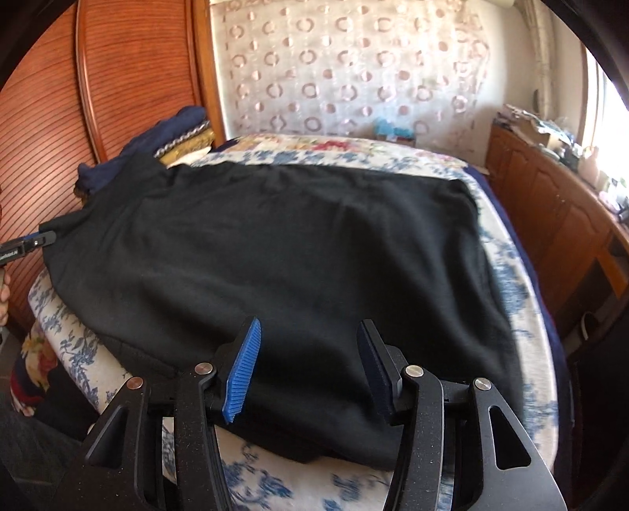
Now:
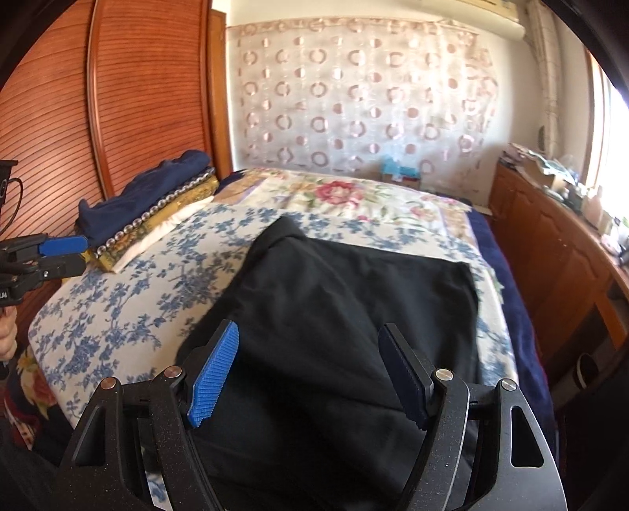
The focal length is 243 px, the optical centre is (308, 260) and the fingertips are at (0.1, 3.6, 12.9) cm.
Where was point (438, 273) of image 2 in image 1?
[434, 187]
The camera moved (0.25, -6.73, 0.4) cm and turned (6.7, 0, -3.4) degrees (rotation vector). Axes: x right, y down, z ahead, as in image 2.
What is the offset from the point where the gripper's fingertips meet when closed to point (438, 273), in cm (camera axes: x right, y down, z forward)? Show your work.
Same point in image 1: (434, 187)
Lens distortion: too large to triangulate
Depth by eye ≈ 27.0 cm
Right of the camera ≈ 16.1 cm
Down from the camera ≈ 1.6 cm
From the fingertips = (right, down, depth) - fingertips = (16.1, 1.6, 27.0) - (0.1, 3.6, 12.9) = (16.0, -2.0, 14.1) cm
Between the fingers? no
